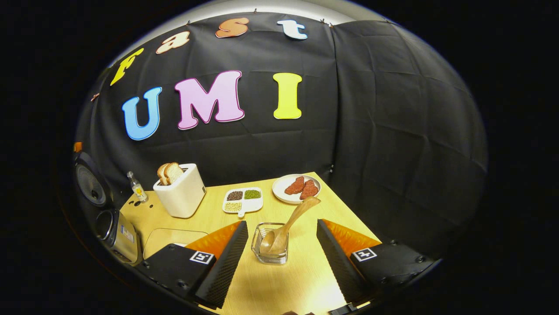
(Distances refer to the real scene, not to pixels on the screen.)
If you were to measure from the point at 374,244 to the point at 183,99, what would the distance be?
829 millimetres

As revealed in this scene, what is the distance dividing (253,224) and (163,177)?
35.5 cm

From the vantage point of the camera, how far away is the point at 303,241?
32.1 centimetres

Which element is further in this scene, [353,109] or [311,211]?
[353,109]

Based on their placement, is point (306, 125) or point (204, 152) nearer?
point (204, 152)

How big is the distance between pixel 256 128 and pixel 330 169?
622 mm

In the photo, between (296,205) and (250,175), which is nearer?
(296,205)

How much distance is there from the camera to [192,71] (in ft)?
1.550

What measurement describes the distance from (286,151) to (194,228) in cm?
64.3

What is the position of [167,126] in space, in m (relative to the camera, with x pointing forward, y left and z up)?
(0.528, 0.579, 0.200)

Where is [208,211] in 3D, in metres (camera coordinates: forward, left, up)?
(0.447, 0.270, -0.217)

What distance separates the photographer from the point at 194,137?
0.606 meters

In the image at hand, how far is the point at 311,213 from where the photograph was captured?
1.412 ft

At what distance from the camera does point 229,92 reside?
0.594 meters

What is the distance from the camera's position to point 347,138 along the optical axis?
847 mm

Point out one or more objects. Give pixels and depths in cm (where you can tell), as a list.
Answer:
- wooden table (279, 288)
- wooden spoon (297, 214): 25.8 cm
- glass chopstick holder (270, 256)
- plate (281, 192): 55.4 cm
- small bottle (137, 187)
- white toaster (181, 192): 37.8 cm

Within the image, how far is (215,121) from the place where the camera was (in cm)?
62.2

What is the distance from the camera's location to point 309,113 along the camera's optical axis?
0.787 meters
